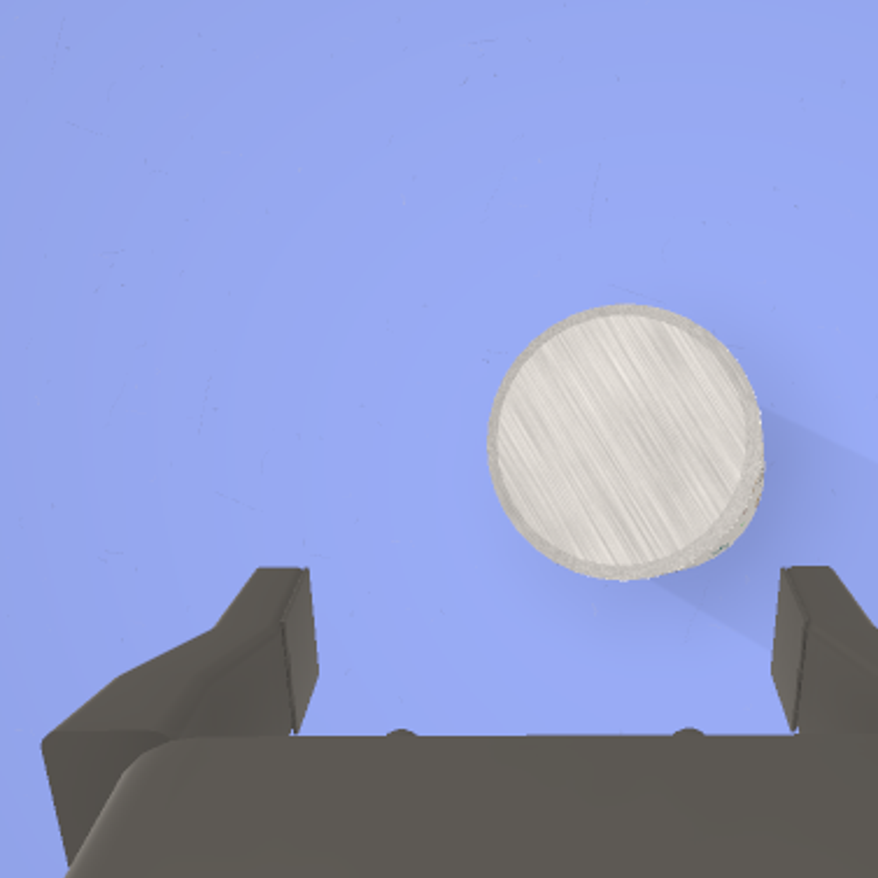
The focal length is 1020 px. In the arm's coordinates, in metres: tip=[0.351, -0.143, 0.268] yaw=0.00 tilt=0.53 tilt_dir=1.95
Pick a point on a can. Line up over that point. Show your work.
Can: at (627, 443)
Where the gripper would land: (664, 582)
Error right in the image ≈ 0.002 m
Error up in the image ≈ 0.039 m
Image right, in the arm's axes = (cos(yaw), sin(yaw)) = (cos(0.00), sin(0.00)) = (1.000, 0.000)
Image up, in the arm's axes = (-sin(yaw), cos(yaw)) = (0.000, 1.000)
Move = error right × image right + error up × image up = 0.002 × (1.000, 0.000) + 0.039 × (0.000, 1.000) = (0.002, 0.039) m
Target = tip + move = (0.351, -0.143) + (0.002, 0.039) = (0.353, -0.104) m
Length of the move = √(0.002² + 0.039²) = 0.039 m
Lined up already (within 0.02 m)? 0.039 ≥ 0.02, so no
